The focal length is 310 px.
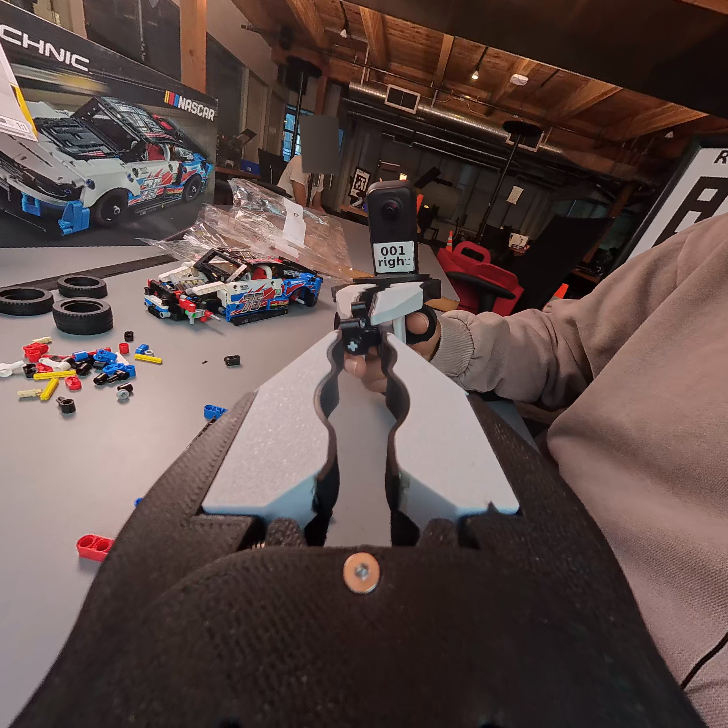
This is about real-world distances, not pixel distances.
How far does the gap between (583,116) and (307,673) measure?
714.6 centimetres

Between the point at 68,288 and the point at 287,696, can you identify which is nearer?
the point at 287,696

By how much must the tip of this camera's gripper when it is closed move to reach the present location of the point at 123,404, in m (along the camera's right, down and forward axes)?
(-0.189, 0.046, 0.087)

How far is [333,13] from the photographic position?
451.7 centimetres

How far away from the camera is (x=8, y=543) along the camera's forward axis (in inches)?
5.85

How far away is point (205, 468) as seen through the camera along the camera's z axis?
0.072 meters

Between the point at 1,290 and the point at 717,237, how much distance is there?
0.668 metres

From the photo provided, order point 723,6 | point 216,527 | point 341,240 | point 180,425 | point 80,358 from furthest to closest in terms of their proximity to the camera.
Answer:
point 723,6 > point 341,240 > point 80,358 > point 180,425 > point 216,527

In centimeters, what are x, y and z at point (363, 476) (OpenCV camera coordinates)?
(-0.1, 8.9, 24.2)

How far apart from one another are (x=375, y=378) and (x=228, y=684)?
9.83 inches

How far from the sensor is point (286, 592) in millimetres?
48

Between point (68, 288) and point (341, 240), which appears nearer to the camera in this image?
point (68, 288)

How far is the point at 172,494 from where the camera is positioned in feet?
0.217

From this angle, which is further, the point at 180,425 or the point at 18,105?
the point at 18,105

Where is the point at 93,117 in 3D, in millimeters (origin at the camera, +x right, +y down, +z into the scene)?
(-375, -342, 424)

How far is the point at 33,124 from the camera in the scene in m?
0.380

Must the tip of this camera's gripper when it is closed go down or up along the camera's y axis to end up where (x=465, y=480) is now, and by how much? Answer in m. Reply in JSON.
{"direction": "down", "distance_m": 0.041}

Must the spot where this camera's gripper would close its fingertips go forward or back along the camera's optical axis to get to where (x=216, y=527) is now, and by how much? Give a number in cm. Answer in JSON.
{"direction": "back", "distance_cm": 9.2}

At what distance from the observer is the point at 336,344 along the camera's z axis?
12.3 cm

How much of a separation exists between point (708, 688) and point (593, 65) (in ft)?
15.632

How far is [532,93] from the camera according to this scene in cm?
480.9

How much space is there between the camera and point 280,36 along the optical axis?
4.933 metres

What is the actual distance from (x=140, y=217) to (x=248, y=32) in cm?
637.3

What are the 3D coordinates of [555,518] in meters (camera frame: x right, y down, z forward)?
(0.039, 0.031, 0.062)

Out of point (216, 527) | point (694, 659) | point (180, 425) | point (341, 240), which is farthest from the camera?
point (341, 240)

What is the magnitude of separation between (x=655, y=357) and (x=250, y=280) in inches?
17.29

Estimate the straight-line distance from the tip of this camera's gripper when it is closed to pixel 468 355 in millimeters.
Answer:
243
